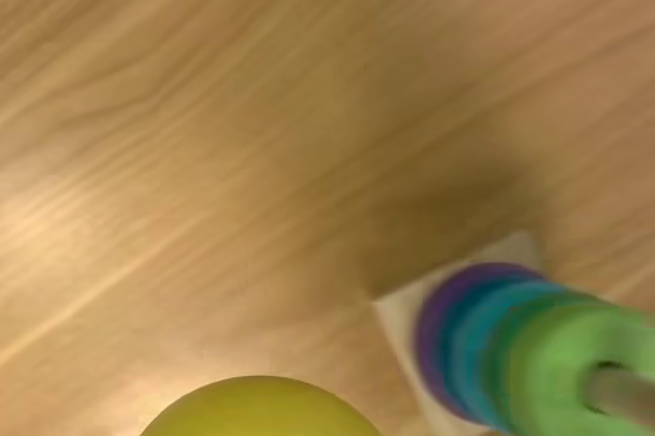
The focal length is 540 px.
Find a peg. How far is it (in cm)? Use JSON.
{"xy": [635, 399], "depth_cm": 15.0}
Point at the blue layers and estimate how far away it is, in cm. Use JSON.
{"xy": [469, 354], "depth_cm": 21.1}
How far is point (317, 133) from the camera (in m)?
0.28
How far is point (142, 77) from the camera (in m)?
0.29
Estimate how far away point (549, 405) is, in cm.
17.2
